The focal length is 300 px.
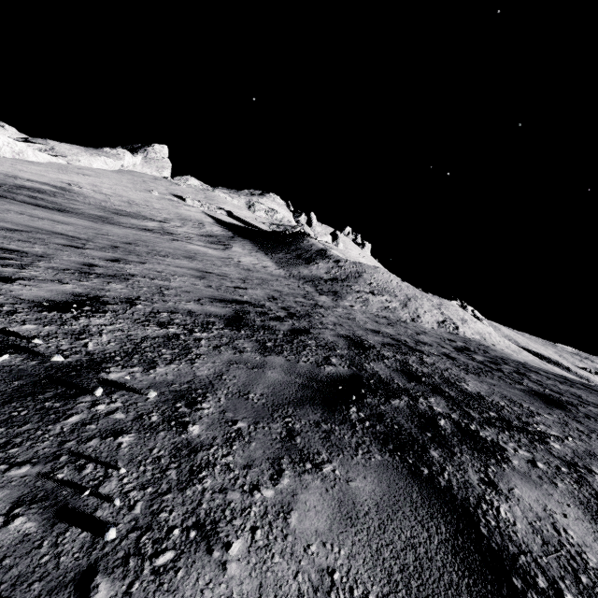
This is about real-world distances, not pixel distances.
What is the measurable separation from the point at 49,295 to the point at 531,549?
458 centimetres

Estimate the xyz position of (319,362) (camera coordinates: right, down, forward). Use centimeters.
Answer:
(24, 77, 363)

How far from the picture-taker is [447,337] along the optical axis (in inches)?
518

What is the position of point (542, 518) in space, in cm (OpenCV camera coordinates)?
(133, 120, 163)

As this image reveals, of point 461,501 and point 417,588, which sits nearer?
point 417,588

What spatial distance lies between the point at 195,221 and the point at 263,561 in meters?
30.9

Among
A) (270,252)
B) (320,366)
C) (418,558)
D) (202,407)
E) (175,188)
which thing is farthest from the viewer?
(175,188)

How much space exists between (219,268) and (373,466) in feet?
36.1

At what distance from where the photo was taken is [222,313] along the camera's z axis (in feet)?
16.7

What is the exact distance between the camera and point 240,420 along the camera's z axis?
6.32 feet

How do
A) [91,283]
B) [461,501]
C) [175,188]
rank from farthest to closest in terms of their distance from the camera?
[175,188] → [91,283] → [461,501]

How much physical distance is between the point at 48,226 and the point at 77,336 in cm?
840

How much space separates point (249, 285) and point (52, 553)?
9.43 m

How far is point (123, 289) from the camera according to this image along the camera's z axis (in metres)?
4.67

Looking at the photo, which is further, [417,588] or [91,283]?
[91,283]

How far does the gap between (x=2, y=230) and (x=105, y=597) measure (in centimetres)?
806

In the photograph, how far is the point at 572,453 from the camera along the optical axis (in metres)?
2.55

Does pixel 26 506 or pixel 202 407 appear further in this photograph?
pixel 202 407

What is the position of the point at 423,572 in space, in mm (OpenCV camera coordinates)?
(482, 1057, 1156)

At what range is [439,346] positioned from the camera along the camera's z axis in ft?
30.4

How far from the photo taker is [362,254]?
230 ft

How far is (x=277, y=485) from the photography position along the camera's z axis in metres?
1.42

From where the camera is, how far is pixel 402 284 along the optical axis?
23.4 m
